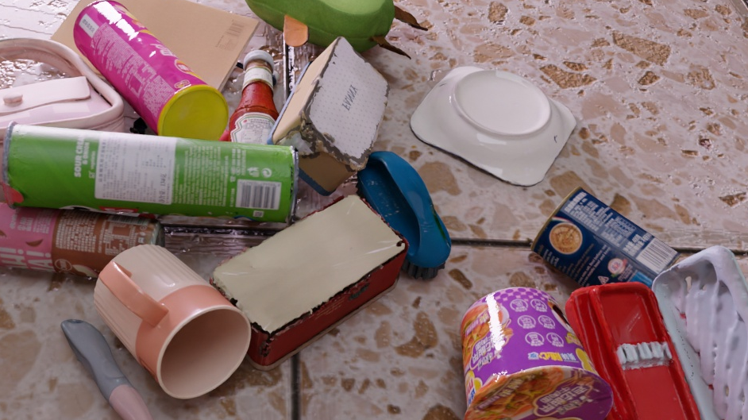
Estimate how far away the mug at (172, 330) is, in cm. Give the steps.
Opposite edges: (117, 255), (227, 379)
Physical size across the line of sight ≈ 12.8 cm
Size in pixels = √((227 − 117)² + (379 − 255)²) = 166 px
Focal length ≈ 730 px
Distance from the camera = focal length × physical size / size in pixels = 730 × 12.8 / 166 = 56.3 cm
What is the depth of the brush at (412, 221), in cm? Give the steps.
Opposite edges: (371, 153), (440, 269)
Physical size across the line of sight ≈ 12.8 cm
Size in pixels = √((440 − 371)² + (269 − 153)²) = 135 px
Distance from the camera = focal length × physical size / size in pixels = 730 × 12.8 / 135 = 69.2 cm
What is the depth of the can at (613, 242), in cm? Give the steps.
Opposite edges: (549, 216), (651, 284)
Physical size across the line of sight ≈ 11.4 cm
Size in pixels = √((651 − 549)² + (284 − 216)²) = 123 px
Distance from the camera = focal length × physical size / size in pixels = 730 × 11.4 / 123 = 67.7 cm
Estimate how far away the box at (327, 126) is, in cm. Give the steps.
Opposite edges: (387, 85), (298, 173)
Physical size across the line of sight ≈ 12.7 cm
Size in pixels = √((387 − 298)² + (173 − 85)²) = 125 px
Distance from the camera = focal length × physical size / size in pixels = 730 × 12.7 / 125 = 74.2 cm
